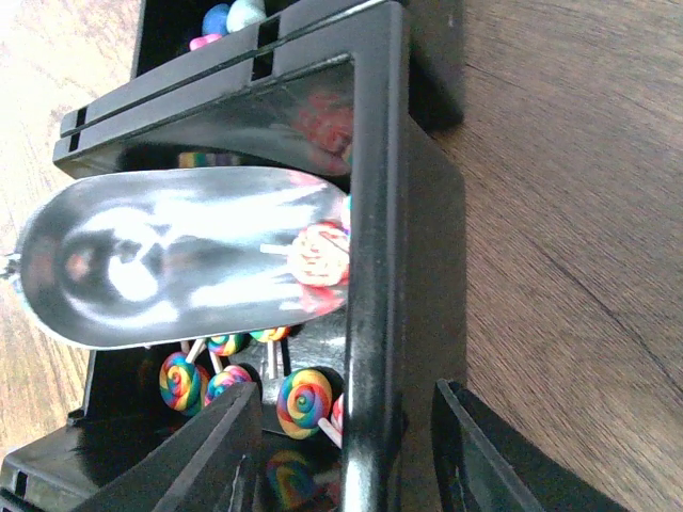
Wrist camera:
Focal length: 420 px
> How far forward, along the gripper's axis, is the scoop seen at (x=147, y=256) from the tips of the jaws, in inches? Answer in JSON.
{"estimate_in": 2}
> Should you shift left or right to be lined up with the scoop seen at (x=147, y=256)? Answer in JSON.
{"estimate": "left"}
